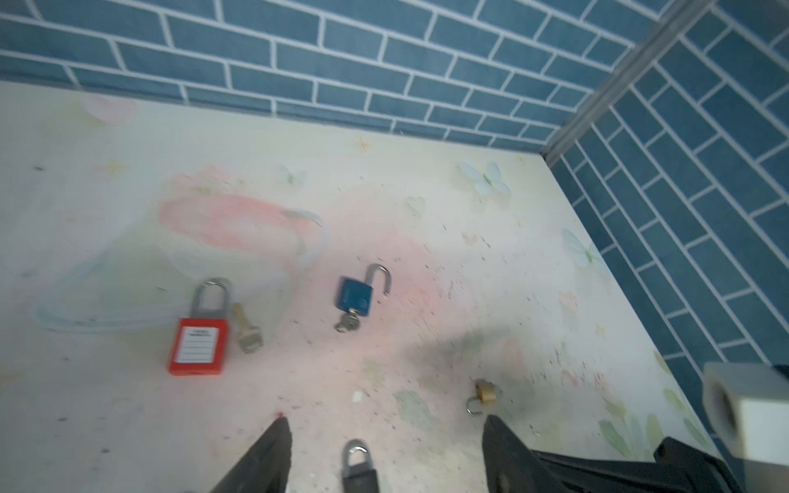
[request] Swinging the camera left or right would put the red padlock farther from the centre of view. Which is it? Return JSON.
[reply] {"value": "right"}
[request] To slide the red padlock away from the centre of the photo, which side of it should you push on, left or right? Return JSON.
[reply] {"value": "right"}
